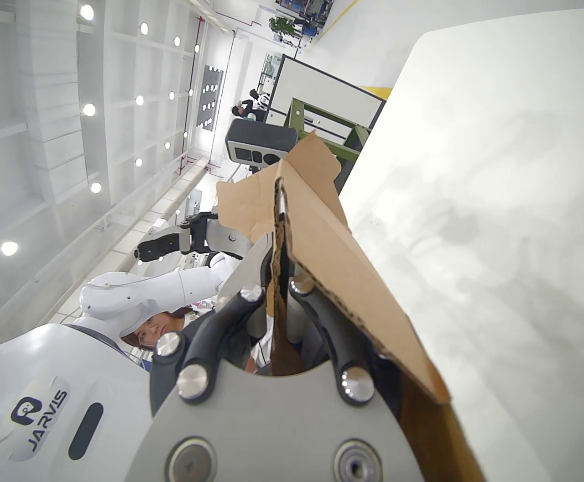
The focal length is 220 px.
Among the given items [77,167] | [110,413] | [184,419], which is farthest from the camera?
[77,167]

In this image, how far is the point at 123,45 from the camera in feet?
13.592

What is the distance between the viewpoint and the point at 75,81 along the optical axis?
357.9 cm

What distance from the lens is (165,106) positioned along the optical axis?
236.27 inches

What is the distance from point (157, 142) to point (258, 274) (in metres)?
7.418

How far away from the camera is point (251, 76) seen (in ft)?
19.912

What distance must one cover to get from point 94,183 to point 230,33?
17.332ft

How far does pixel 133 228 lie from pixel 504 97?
6.972 m

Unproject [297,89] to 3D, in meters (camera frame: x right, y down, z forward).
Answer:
(0.088, -0.942, 1.433)

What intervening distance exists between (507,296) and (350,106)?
56.64 inches

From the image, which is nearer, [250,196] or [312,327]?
[312,327]

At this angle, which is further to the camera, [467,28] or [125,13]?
[125,13]

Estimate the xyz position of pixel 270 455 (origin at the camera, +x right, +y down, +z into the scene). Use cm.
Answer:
(-0.3, 4.9, 4.3)

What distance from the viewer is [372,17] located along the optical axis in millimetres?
2175

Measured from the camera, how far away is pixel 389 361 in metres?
0.062

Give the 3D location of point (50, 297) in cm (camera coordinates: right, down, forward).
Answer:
(-451.1, 132.4, 386.6)

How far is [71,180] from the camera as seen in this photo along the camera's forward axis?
410.3 cm

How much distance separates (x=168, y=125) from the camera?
6338 millimetres

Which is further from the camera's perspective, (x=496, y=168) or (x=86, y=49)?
(x=86, y=49)

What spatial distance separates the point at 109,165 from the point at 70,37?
8.006ft

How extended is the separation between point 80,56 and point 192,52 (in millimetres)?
3471

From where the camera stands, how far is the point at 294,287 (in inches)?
3.15

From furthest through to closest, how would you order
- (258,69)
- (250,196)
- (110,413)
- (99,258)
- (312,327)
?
(258,69)
(99,258)
(110,413)
(250,196)
(312,327)
